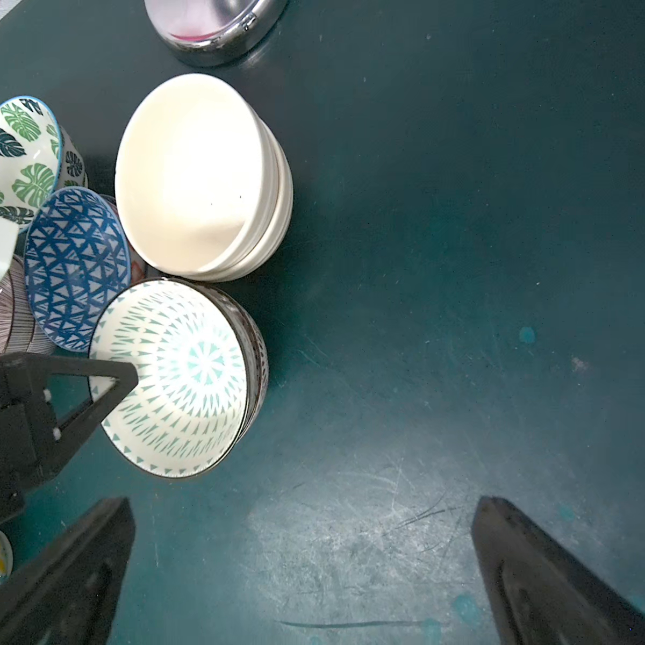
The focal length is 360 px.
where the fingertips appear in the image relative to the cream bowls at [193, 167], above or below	below
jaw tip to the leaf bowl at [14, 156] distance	45 centimetres
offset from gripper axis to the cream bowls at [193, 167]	left 8 centimetres, up 6 centimetres
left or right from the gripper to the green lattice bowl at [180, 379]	left
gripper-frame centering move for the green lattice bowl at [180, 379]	left 9 centimetres, down 8 centimetres
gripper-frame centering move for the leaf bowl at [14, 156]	left 29 centimetres, up 6 centimetres
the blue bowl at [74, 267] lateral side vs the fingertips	left
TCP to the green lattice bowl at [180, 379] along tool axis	17 centimetres
